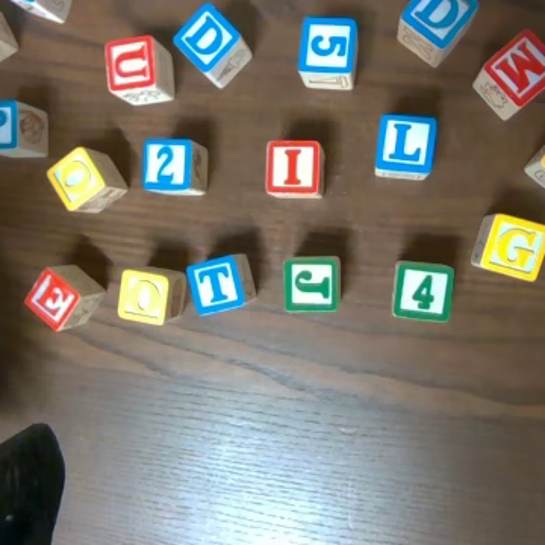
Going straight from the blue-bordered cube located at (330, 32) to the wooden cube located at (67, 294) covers 22 centimetres.
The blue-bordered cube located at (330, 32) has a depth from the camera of 27 centimetres.
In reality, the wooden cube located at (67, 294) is 4 centimetres wide.
